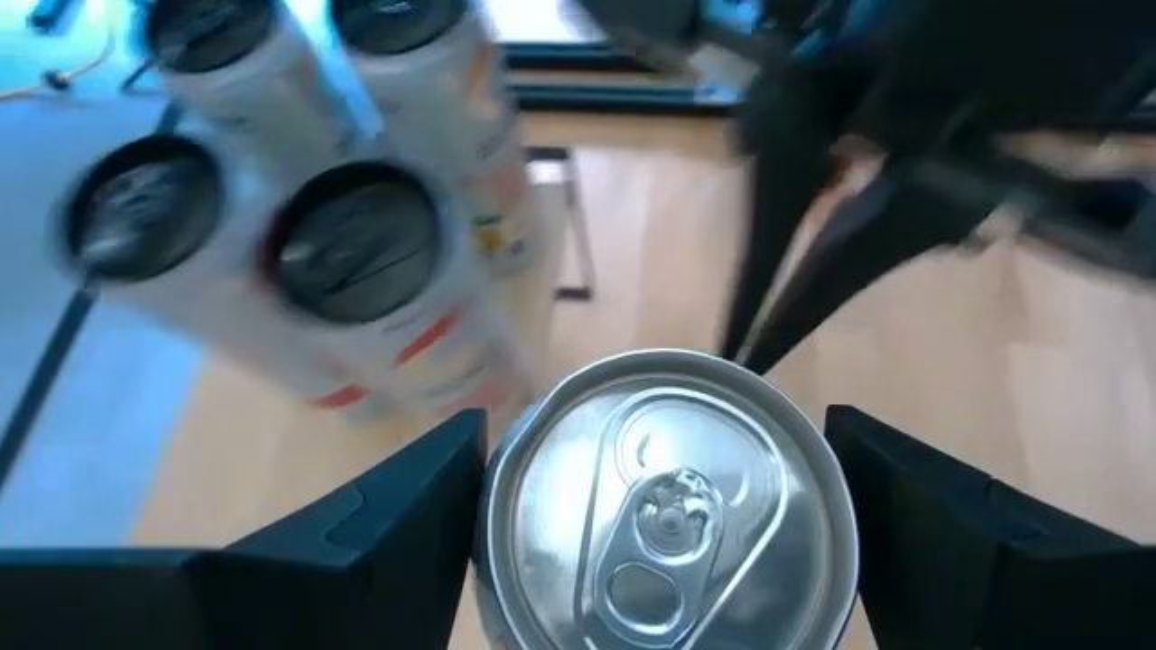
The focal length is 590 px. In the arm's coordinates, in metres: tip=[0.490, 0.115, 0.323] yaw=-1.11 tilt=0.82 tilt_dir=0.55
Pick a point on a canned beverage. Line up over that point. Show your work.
Canned beverage: pixel (671, 497)
Going straight down, the gripper lands at: (637, 433)
Error right in the image ≈ 0.005 m
Error up in the image ≈ -0.015 m
Image right, in the arm's axes = (cos(yaw), sin(yaw)) = (cos(-1.11), sin(-1.11)) = (0.445, -0.896)
Image up, in the arm's axes = (-sin(yaw), cos(yaw)) = (0.896, 0.445)
Move = error right × image right + error up × image up = 0.005 × (0.445, -0.896) + (-0.015) × (0.896, 0.445) = (-0.011, -0.011) m
New position = tip + move = (0.490, 0.115) + (-0.011, -0.011) = (0.479, 0.104) m
Length of the move = √((-0.011)² + (-0.011)²) = 0.016 m
Lined up already (within 0.02 m)? 0.016 < 0.02, so yes
